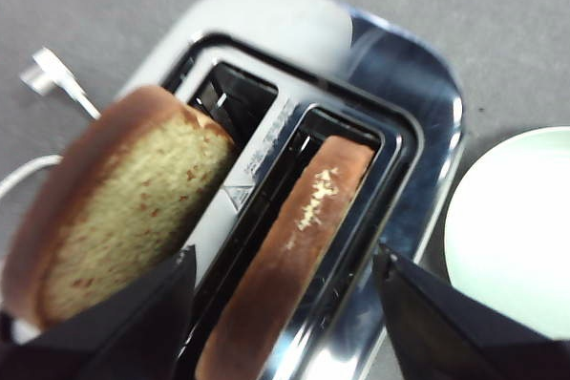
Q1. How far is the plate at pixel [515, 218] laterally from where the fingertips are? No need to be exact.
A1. Right by 7 in.

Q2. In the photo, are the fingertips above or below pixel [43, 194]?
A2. Below.

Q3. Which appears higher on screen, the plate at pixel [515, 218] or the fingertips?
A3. The plate at pixel [515, 218].

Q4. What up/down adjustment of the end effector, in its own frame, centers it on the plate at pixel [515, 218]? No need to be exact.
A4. Down by 3 in.

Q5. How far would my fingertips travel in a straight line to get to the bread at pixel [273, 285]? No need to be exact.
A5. ~1 in.

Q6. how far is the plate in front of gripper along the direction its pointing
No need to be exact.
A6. ~8 in.

